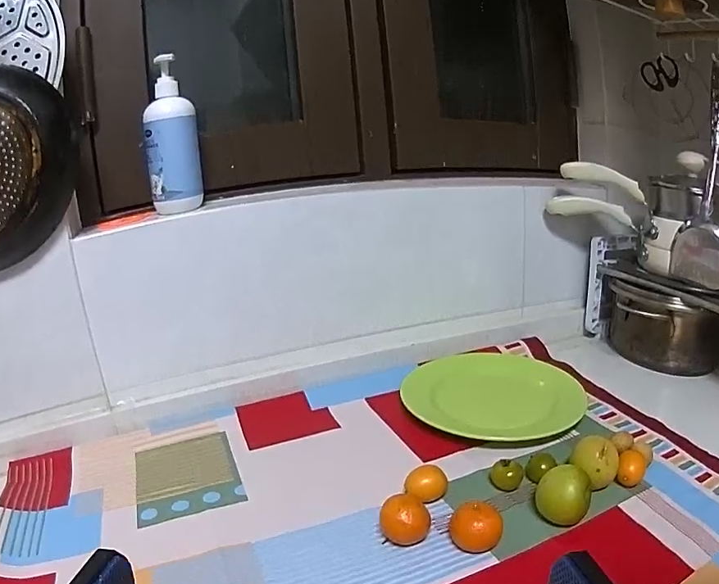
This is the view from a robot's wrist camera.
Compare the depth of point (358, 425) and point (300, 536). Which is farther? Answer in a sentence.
Point (358, 425) is further away.
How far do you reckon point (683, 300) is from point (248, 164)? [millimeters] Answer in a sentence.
They're about 597 millimeters apart.
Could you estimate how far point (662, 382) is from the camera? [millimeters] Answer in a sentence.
I'd say 610 millimeters.
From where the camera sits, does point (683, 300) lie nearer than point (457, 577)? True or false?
false
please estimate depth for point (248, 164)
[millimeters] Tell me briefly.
616 millimeters or so.
